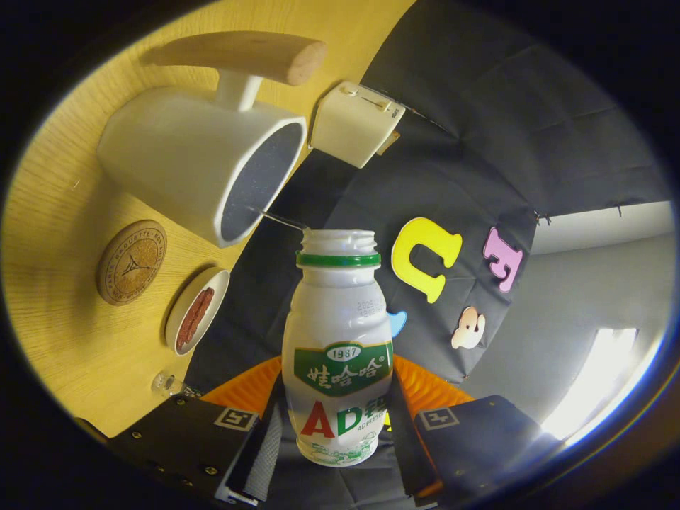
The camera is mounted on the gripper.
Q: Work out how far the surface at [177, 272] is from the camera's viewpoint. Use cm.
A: 23.9 cm or so.
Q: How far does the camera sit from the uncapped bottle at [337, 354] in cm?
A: Looks like 9.1 cm.
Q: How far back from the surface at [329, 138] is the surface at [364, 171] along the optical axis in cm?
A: Around 31.4 cm deeper.
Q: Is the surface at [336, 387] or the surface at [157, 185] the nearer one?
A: Going with the surface at [157, 185].
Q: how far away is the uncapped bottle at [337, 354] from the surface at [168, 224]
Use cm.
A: It's about 20.2 cm.
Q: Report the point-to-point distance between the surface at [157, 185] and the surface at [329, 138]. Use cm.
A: About 47.0 cm, straight-line.
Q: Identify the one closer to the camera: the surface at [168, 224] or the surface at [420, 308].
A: The surface at [168, 224], I think.
